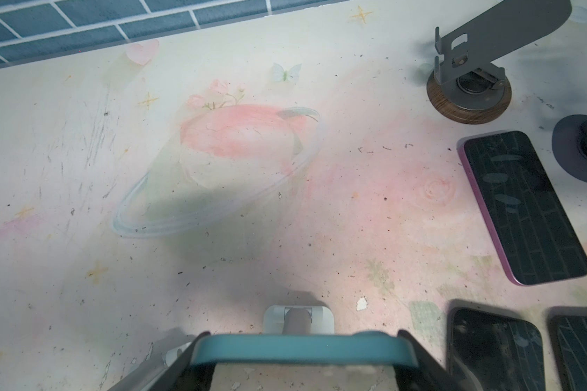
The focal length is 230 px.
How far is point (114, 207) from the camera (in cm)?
28.6
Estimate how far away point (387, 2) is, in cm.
35.6
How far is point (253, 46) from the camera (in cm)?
35.1
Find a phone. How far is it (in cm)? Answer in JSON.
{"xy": [538, 245], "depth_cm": 22.4}
